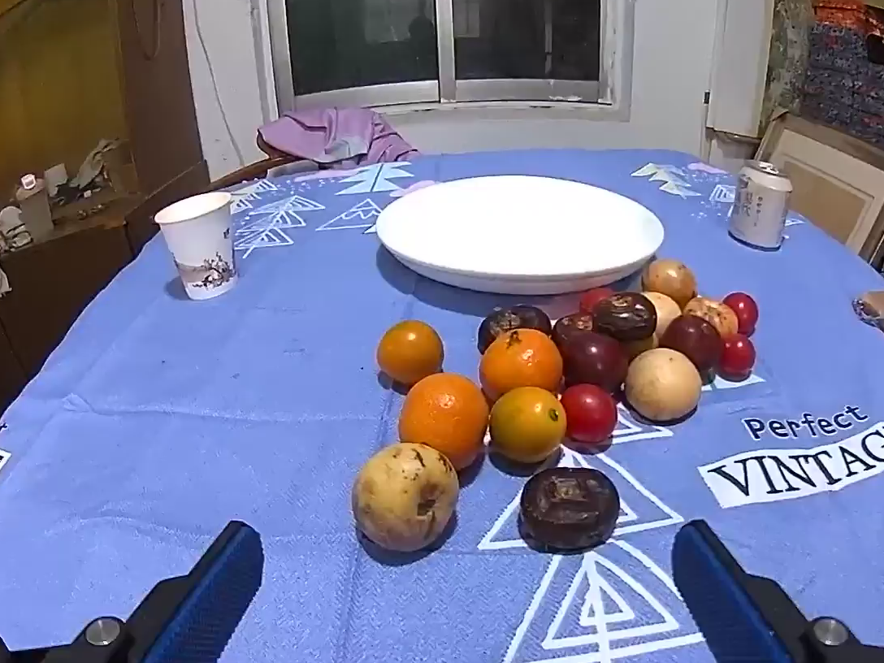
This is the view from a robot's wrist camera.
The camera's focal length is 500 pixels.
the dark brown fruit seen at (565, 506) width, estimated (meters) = 0.043
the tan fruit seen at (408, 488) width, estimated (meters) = 0.042
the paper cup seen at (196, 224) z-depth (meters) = 0.360
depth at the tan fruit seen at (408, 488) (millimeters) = 190
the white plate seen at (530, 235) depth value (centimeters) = 46.5
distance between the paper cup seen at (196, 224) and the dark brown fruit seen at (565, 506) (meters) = 0.363
